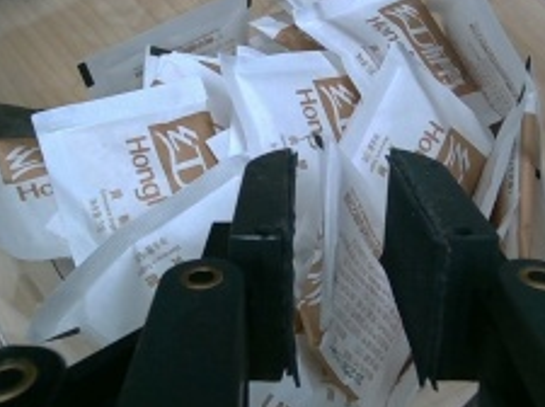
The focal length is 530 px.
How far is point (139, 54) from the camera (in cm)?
17.8
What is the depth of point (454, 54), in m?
0.18
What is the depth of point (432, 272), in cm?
7.6
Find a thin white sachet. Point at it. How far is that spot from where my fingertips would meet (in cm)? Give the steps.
Where the fingertips would meet: at (338, 190), depth ≈ 11.2 cm
Thin white sachet: at (124, 141), depth ≈ 15.1 cm
Forward = object depth - fingertip depth = 15.1 - 11.2 = 3.9 cm
Right of the fingertips ≈ -5.8 cm
Down from the fingertips ≈ -1.2 cm
Distance = √(forward² + right² + down²) = √(3.9² + (-5.8)² + (-1.2)²) = 7.1 cm
